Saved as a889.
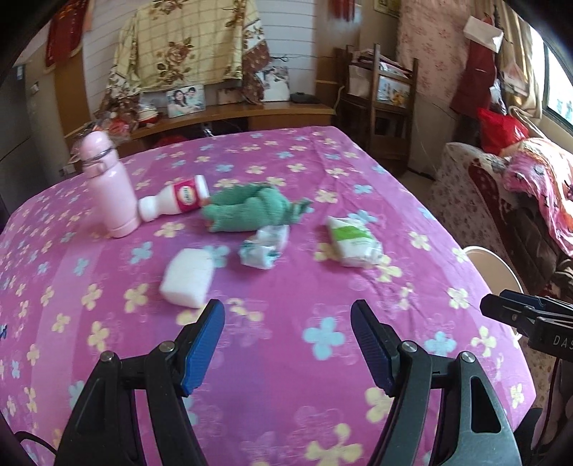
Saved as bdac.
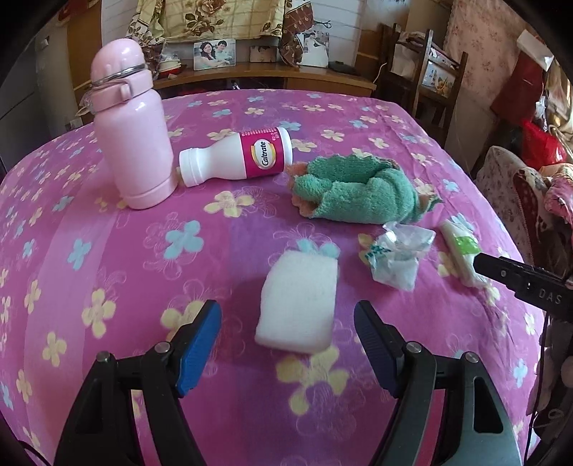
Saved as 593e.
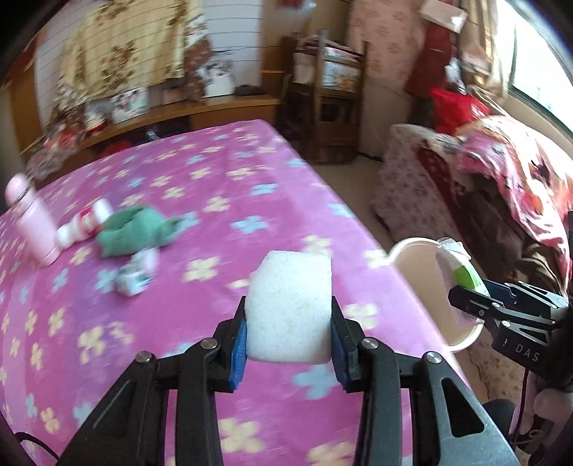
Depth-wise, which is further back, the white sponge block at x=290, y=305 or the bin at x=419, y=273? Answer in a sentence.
The more distant is the bin.

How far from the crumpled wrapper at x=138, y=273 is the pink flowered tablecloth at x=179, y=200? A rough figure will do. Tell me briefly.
Looks like 0.16 metres.

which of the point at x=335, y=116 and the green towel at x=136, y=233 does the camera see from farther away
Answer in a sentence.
The more distant is the point at x=335, y=116.

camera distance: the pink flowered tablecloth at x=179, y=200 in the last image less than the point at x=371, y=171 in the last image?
Yes

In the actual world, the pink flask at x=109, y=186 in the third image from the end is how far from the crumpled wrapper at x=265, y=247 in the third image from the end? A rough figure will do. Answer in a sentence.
I'd say 0.24 metres.

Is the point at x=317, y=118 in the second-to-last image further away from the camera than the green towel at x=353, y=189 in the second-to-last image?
Yes

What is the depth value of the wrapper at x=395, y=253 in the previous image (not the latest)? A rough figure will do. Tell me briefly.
0.15 metres from the camera.

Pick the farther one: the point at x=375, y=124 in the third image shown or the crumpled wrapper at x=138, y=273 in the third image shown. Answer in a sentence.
The point at x=375, y=124 in the third image shown is further.

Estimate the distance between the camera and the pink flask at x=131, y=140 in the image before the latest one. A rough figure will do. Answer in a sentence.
I'd say 0.13 metres.

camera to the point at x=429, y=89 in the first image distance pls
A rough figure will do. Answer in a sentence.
It's 1.00 metres away.

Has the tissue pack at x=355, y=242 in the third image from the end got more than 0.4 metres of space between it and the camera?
No

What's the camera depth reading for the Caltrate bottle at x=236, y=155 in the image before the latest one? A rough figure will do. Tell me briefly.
Around 0.18 metres.

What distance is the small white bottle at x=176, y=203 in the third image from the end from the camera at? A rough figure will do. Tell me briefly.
Roughly 0.29 metres.

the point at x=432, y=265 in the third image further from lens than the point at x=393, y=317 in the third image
Yes

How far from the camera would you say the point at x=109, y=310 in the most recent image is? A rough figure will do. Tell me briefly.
Somewhere near 0.19 metres.

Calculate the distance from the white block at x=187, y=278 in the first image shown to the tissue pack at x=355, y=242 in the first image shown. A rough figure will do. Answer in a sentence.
I get 0.19 metres.

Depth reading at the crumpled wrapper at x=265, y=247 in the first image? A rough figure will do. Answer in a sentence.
Its depth is about 0.23 metres.

